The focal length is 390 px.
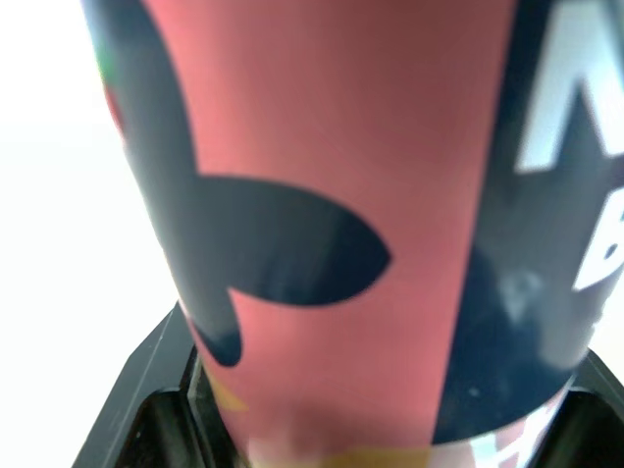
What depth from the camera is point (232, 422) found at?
0.06 metres

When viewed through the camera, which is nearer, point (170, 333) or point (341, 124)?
point (341, 124)

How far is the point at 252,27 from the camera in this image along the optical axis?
0.112 feet

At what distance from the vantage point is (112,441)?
0.05 meters

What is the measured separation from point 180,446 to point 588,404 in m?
0.07

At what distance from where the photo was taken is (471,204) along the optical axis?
0.04 metres

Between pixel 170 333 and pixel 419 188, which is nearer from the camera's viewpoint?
pixel 419 188

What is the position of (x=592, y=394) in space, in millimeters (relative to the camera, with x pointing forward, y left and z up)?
(61, -45, -26)

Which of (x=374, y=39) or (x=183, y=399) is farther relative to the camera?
(x=183, y=399)

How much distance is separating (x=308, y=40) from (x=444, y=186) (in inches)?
0.75

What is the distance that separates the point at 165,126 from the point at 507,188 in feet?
0.12

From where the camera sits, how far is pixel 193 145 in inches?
1.63

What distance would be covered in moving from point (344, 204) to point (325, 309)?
0.01m

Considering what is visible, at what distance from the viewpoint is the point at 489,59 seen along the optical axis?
1.33 inches

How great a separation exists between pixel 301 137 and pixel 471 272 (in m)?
0.02

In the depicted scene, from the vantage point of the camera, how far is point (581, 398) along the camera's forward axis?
0.203 ft

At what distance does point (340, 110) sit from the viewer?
0.04 metres

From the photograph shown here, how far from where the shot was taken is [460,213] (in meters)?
0.04

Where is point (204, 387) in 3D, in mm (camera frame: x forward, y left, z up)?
(62, 17, -25)

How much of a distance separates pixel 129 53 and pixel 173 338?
4.7cm

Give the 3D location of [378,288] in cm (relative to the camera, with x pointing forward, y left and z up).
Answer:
(4.4, -0.8, -0.6)
